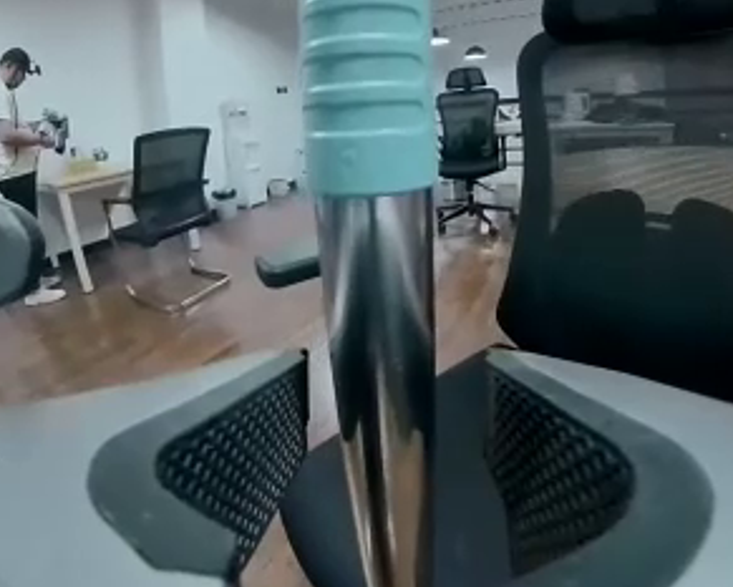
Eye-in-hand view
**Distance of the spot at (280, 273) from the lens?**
39.2cm

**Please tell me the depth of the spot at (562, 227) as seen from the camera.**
51.6cm

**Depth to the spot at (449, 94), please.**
257.2cm

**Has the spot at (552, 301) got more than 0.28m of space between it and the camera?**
Yes

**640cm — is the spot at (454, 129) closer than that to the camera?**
Yes

